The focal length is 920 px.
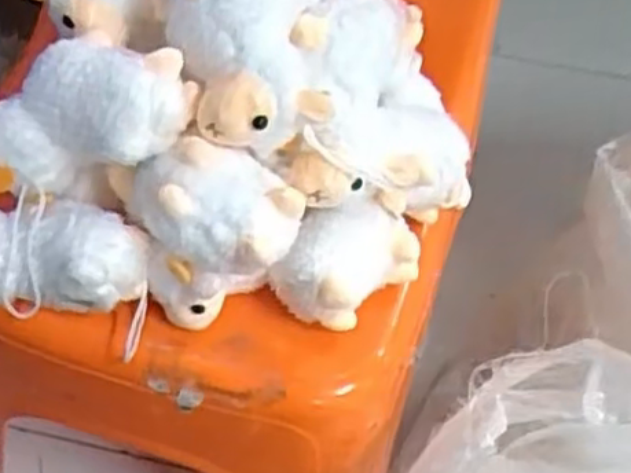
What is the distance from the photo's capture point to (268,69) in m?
0.465

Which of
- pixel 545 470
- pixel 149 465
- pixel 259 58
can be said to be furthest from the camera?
pixel 149 465

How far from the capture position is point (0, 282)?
1.620 feet

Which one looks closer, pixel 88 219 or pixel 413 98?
pixel 88 219

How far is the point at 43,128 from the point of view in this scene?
18.51 inches

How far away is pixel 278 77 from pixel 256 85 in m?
0.014

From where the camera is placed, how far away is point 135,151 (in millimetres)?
458

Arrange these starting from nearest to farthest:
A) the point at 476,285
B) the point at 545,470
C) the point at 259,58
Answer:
the point at 259,58 → the point at 545,470 → the point at 476,285

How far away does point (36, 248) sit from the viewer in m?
0.491

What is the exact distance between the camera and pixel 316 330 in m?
0.540

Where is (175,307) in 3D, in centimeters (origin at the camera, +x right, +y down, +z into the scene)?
(-8.0, 4.0, 51.7)

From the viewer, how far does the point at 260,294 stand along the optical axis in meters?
0.556

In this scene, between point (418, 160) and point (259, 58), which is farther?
point (418, 160)

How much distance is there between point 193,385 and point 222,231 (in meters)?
0.107

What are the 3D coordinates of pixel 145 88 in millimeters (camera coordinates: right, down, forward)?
(-84, -73, 451)

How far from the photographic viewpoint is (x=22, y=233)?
1.636 feet

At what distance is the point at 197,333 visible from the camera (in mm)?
529

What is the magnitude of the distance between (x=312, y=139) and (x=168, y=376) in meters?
0.159

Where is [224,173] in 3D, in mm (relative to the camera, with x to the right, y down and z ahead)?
(-48, -32, 478)

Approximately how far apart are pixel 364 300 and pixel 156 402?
0.452 ft

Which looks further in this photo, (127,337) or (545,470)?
(545,470)

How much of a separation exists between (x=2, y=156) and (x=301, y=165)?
161 millimetres

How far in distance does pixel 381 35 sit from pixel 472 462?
0.791 feet
